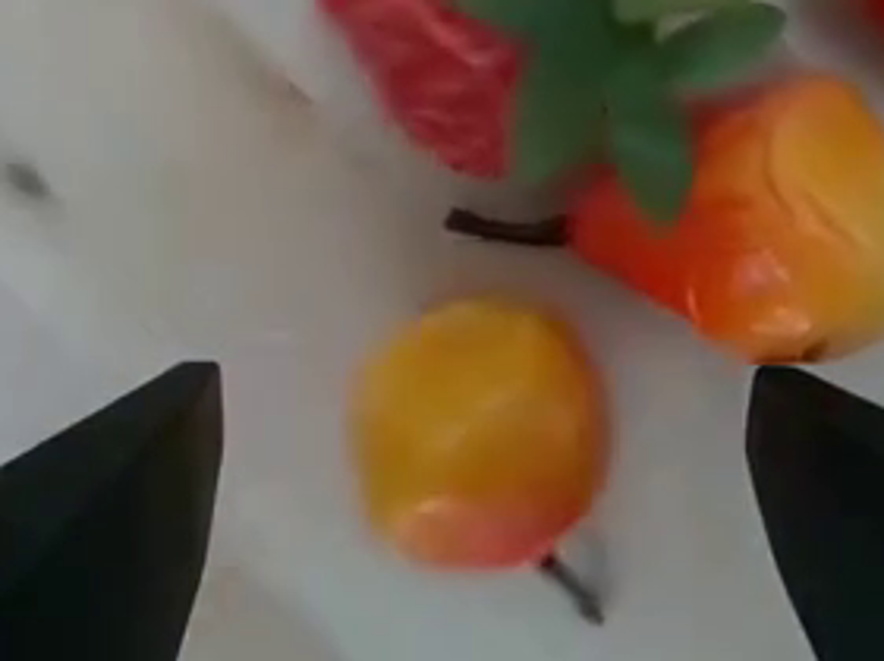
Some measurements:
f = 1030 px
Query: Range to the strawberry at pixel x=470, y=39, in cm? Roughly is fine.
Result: 9 cm
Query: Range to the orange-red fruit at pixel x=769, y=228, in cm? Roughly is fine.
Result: 9 cm
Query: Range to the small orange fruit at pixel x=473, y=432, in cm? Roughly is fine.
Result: 10 cm
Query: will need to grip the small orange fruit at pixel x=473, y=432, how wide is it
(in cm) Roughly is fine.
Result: 3 cm
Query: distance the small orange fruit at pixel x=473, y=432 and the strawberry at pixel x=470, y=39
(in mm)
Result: 40 mm
